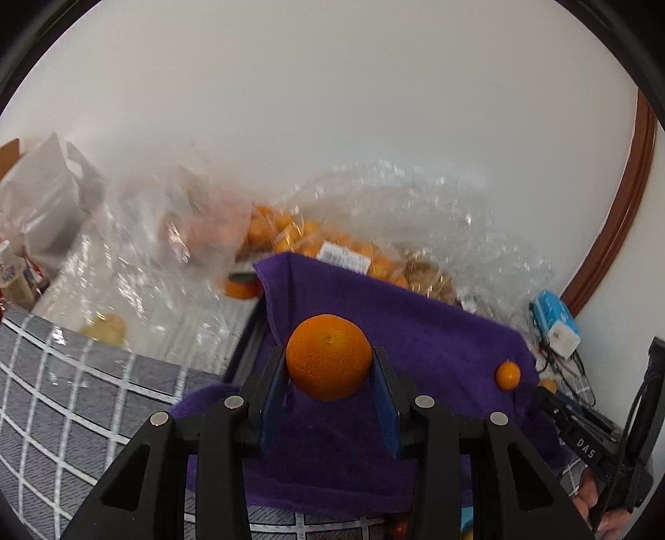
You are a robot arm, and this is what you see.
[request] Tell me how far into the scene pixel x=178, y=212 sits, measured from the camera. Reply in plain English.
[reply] The camera is separated from pixel x=178, y=212 by 198 millimeters.
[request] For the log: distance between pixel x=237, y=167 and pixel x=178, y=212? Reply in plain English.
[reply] The straight-line distance between pixel x=237, y=167 and pixel x=178, y=212 is 153 millimeters.
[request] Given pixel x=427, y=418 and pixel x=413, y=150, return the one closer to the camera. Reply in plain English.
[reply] Of pixel x=413, y=150 and pixel x=427, y=418, the one nearer the lens is pixel x=427, y=418.
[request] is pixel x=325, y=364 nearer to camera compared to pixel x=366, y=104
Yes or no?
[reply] yes
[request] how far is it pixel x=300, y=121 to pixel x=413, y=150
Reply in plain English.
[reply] The Euclidean distance from pixel x=300, y=121 to pixel x=413, y=150 measures 156 millimeters.
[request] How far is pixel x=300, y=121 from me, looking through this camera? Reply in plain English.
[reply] The distance between the lens and pixel x=300, y=121 is 279 millimeters.
